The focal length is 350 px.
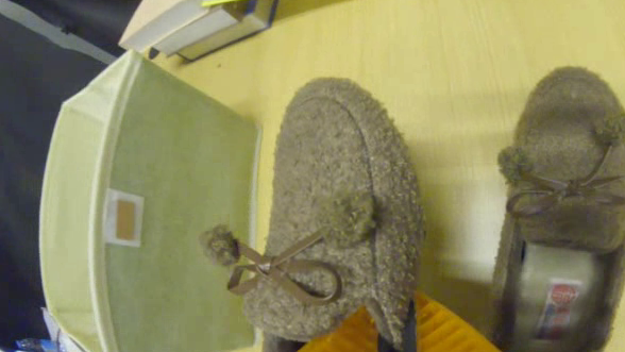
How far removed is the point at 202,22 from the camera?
1.288 feet

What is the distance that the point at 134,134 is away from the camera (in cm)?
24.5

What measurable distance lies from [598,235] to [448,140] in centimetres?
15.5

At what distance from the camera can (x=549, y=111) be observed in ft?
0.543

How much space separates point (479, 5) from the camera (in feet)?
0.914

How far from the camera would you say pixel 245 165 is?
360mm

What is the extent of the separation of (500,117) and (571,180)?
117 mm

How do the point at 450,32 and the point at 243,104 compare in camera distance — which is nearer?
the point at 450,32

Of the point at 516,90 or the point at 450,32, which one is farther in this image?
the point at 450,32

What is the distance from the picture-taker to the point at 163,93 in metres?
0.270

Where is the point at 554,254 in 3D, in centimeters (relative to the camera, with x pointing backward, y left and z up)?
(-13.7, -11.6, -4.6)

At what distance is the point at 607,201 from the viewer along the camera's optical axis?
0.413 feet

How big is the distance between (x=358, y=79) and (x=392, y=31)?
7.1cm

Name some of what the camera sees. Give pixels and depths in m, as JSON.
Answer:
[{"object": "pale green fabric storage box", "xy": [149, 239], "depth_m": 0.249}]

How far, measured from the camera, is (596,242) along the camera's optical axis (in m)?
0.124

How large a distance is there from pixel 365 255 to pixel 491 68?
0.768 feet

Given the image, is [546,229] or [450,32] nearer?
[546,229]

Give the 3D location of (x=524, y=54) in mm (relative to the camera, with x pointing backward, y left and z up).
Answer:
(-242, -176, 122)
